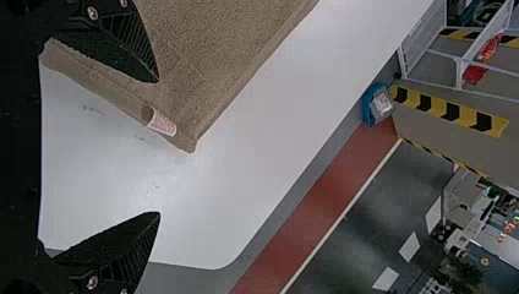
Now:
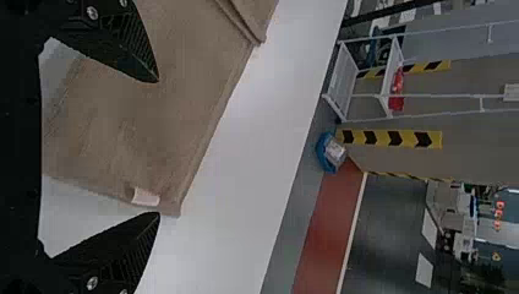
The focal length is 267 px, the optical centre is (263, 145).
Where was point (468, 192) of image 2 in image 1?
[490, 197]
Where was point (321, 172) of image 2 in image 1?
[358, 120]
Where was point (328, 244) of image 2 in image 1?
[337, 190]
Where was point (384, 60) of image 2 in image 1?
[483, 22]
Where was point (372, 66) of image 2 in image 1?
[464, 25]
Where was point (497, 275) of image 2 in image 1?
[476, 276]
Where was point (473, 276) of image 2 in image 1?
[451, 268]
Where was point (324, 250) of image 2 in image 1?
[332, 194]
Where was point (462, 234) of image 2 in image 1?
[462, 231]
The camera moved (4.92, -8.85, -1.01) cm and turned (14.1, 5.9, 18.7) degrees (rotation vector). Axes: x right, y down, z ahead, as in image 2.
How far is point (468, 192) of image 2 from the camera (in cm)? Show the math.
Match in image 1: (490, 197)
Lens distortion: small
With the camera's turn undone = (490, 197) rotated by (-14.1, -5.9, -18.7) degrees = (470, 190)
Shift in x = 470 − 468 = 2 px, too small to triangulate
Depth ≈ 729.6 cm
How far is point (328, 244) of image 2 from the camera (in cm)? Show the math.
Match in image 1: (337, 190)
Lens distortion: small
With the camera's turn undone = (337, 190) rotated by (-14.1, -5.9, -18.7) degrees = (334, 235)
Shift in y = 235 − 244 = -9 px, too small to triangulate
Depth ≈ 237.9 cm
